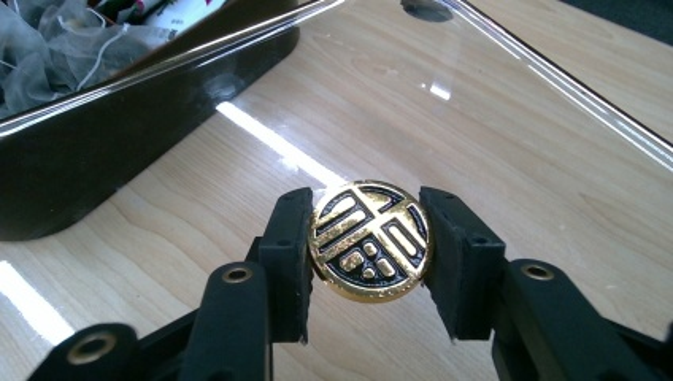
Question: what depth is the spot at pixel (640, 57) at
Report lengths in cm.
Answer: Roughly 27.9 cm.

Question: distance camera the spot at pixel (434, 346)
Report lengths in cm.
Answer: Roughly 16.9 cm.

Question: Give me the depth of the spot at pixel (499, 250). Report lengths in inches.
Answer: Roughly 2.8 in.

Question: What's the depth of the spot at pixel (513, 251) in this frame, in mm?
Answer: Roughly 194 mm.

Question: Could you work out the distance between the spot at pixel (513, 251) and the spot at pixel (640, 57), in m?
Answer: Roughly 0.221 m.

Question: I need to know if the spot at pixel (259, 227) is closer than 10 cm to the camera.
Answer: No.

